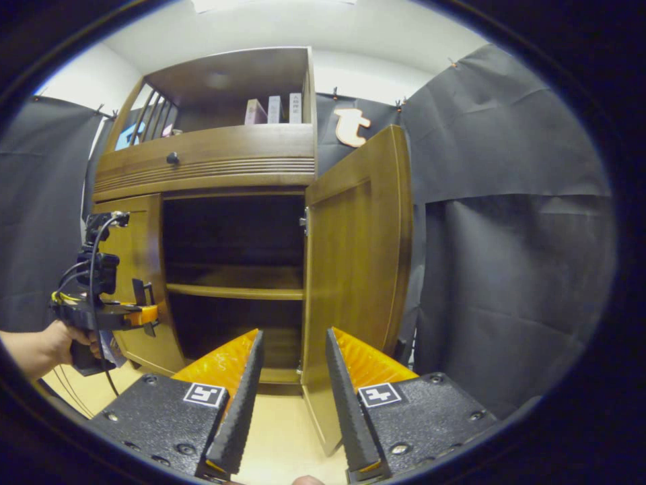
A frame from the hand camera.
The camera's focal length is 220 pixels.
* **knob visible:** Yes.
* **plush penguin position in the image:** Plush penguin not visible.
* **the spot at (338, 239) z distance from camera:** 22.9 centimeters.
